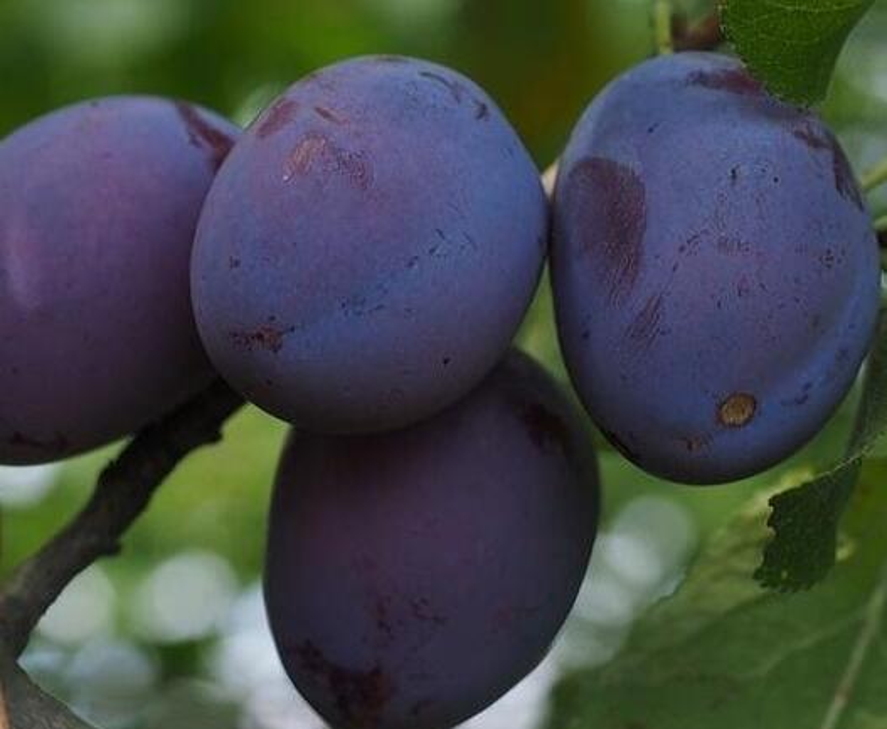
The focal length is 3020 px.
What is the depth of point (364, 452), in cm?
35.1
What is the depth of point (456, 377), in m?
0.332
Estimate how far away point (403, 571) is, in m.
0.347
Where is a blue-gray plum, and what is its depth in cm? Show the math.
Pixel: (711, 270)
Endpoints: (687, 54), (731, 478)
Span in pixels = √((731 - 687)² + (478 - 54)²) = 426 px
Actual span ≈ 4.7 cm
Distance from the camera = focal length × actual span / span in pixels = 3020 × 4.7 / 426 = 33.3 cm
